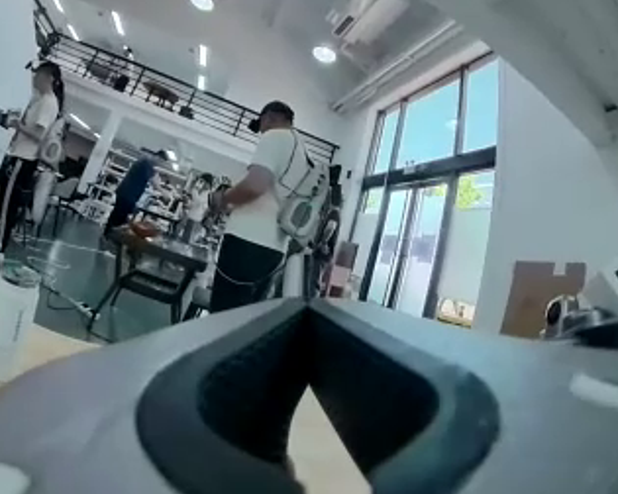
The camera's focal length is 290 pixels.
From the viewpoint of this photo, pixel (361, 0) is 3.62 m away.
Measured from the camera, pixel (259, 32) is 5.55 m away.
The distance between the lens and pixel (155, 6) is 4.72 m.
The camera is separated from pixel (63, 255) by 2.60 m.
